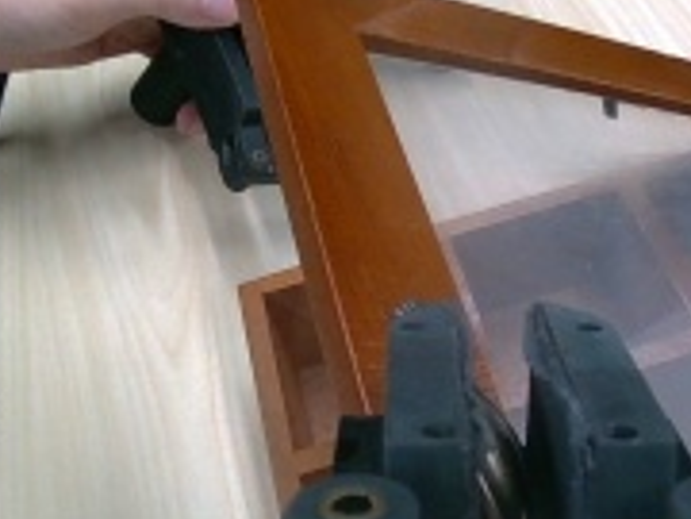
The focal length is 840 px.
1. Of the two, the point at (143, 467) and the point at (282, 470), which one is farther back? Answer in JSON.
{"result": "point at (143, 467)"}
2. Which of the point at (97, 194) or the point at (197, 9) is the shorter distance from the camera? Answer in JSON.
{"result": "point at (197, 9)"}
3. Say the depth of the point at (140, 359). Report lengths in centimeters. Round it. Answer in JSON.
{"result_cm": 32}
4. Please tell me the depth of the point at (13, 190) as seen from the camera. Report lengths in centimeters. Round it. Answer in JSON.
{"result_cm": 39}
